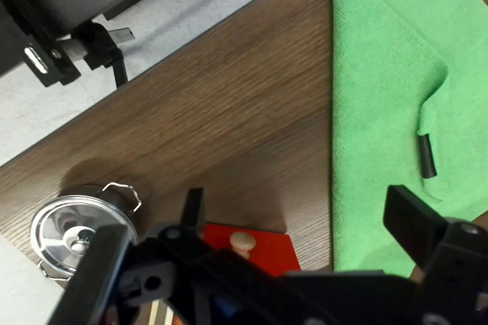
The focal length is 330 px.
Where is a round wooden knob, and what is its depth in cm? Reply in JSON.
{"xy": [243, 241], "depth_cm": 32.6}
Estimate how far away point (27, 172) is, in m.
0.326
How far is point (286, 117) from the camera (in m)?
0.307
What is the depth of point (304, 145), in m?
0.318
